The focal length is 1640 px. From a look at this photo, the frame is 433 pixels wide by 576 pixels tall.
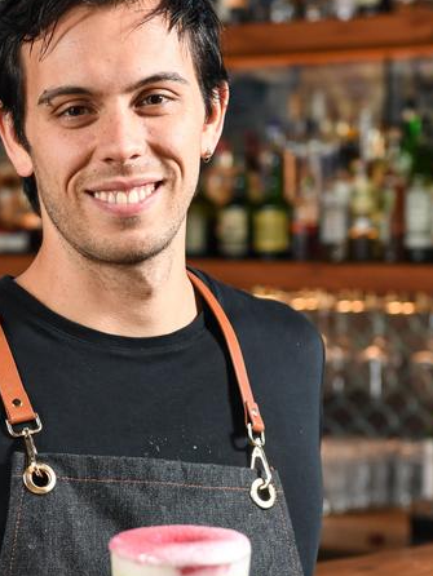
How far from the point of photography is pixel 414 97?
4.16 m

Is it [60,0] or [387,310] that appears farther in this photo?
[387,310]

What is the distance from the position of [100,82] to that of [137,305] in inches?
8.7

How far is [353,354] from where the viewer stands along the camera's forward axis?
418 centimetres

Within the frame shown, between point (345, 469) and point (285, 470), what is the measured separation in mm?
2097

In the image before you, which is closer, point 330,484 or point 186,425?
point 186,425

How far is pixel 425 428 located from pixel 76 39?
8.76ft

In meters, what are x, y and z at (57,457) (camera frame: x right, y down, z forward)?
(-0.14, 0.15, 1.48)

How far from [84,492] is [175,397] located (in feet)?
0.53

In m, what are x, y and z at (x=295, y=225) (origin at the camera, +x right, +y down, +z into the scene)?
(0.19, -0.15, 4.04)

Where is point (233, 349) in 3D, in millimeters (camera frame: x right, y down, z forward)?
(17, 62, 1668)

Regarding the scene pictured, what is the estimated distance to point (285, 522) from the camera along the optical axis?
1601 millimetres

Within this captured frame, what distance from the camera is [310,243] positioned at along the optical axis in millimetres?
4011

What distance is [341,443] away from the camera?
3.77m

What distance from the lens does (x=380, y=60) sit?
420 centimetres

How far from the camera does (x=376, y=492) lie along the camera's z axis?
149 inches

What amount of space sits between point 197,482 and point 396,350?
2.66 m

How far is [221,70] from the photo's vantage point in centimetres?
172

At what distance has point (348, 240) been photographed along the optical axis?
395 centimetres

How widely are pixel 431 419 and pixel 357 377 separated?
23 centimetres
